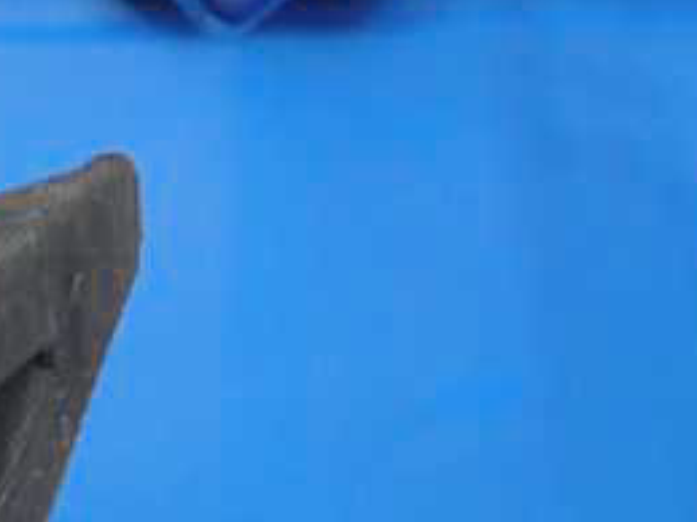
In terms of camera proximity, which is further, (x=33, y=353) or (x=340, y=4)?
(x=340, y=4)

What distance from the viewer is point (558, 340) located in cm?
54.8

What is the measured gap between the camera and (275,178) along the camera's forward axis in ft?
1.923

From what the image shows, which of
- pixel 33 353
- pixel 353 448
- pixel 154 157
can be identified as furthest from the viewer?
pixel 154 157

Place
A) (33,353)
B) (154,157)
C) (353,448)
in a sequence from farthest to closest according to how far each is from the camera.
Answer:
(154,157) → (353,448) → (33,353)

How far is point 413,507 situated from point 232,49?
0.195 metres

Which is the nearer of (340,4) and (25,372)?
(25,372)

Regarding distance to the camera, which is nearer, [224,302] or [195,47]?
[224,302]

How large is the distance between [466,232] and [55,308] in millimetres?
435

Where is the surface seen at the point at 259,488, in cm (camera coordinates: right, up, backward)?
(-2.6, -6.7, -51.7)

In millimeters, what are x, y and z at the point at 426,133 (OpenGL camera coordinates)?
(27, 45, -600)

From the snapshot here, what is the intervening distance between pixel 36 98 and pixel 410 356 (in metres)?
0.169

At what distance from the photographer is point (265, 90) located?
612mm

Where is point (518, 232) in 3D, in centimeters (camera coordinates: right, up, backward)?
(5.7, 0.9, -57.4)

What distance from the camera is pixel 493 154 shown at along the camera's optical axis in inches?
23.44

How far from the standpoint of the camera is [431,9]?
637 millimetres

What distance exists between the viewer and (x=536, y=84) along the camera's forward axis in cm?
61.6

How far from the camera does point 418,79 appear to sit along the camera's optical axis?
61.6cm

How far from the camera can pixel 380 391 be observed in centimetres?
53.6

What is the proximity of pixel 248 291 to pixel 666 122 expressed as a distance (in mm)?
164

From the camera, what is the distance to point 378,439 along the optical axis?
1.727 feet

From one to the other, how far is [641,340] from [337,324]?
0.097 meters

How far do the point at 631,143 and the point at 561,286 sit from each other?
0.070m
